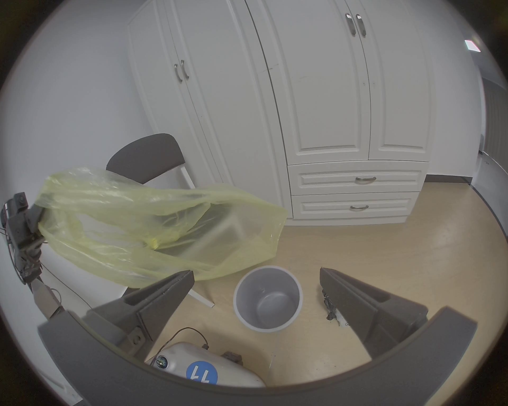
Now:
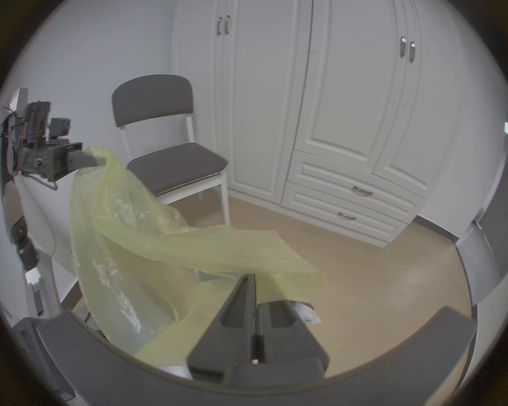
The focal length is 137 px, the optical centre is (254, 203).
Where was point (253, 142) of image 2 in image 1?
[249, 171]
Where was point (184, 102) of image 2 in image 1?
[174, 157]
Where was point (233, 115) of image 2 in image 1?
[222, 153]
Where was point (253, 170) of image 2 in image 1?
[257, 195]
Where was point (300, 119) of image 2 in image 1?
[283, 136]
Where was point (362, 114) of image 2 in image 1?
[339, 110]
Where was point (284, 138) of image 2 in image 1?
[275, 158]
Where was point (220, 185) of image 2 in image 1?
[232, 224]
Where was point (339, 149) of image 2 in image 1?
[329, 150]
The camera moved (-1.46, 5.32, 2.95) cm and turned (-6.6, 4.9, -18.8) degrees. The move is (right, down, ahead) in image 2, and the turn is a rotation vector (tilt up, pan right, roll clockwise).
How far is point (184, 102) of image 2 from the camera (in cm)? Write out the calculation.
Same point in image 1: (174, 157)
Lens distortion: too large to triangulate
Estimated depth ≈ 53.3 cm
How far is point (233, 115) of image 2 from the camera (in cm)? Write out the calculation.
Same point in image 1: (222, 153)
Lens distortion: too large to triangulate
Estimated depth ≈ 63.6 cm
